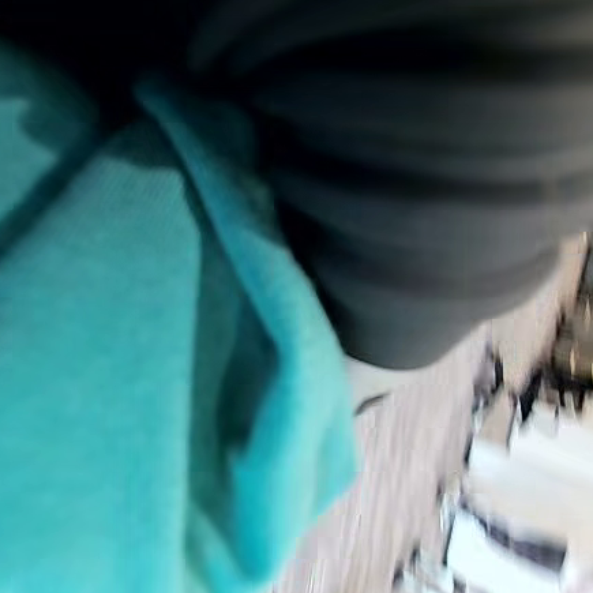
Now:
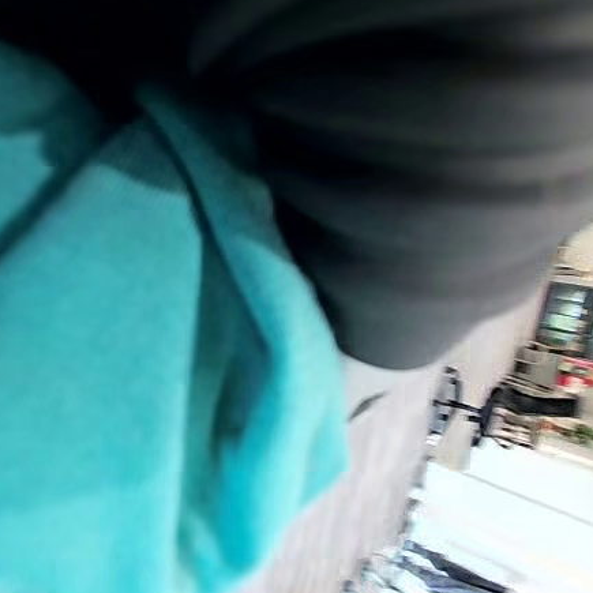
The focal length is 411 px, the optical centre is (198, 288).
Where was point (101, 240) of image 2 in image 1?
moved
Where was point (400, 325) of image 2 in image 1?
on the gripper
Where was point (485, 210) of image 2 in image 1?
on the gripper
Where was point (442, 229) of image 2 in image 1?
on the gripper
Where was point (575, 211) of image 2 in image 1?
on the gripper
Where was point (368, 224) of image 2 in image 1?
on the gripper
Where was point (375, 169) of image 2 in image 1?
on the gripper
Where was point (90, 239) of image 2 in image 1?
moved
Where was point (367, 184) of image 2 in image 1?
on the gripper
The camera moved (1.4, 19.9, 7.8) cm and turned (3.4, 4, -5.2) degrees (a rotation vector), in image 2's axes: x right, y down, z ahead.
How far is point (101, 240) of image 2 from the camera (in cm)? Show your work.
In image 1: it moved, so can't triangulate
Depth by eye ≈ 6.6 cm
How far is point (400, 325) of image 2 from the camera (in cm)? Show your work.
In image 1: it moves with the camera, so can't triangulate
Depth by eye ≈ 8.4 cm
